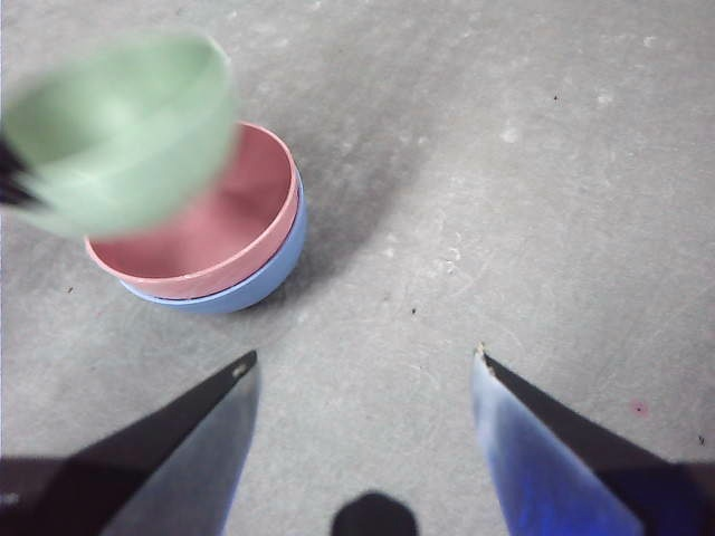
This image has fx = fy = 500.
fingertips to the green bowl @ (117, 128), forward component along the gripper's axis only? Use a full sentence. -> Depth-wise, along the approach, the green bowl @ (117, 128) lies in front of the fingers by 9.4 in.
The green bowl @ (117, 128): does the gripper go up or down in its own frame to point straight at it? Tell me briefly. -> The gripper should go up.
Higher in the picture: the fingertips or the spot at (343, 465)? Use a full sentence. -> The fingertips are higher in the picture.
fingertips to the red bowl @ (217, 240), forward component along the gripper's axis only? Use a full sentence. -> Depth-wise, along the approach, the red bowl @ (217, 240) lies in front of the fingers by 11.5 in.
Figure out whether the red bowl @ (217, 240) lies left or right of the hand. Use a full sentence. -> Relative to my fingers, the red bowl @ (217, 240) is on my left.
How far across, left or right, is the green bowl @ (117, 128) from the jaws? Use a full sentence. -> With respect to the gripper tips, the lateral displacement of the green bowl @ (117, 128) is 6.6 in to the left.
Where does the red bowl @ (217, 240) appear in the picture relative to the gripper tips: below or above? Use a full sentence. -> The red bowl @ (217, 240) appears above the gripper tips in the picture.
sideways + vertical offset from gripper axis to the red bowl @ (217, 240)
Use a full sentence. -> The gripper should go 4.9 in to the left and 2.4 in down.
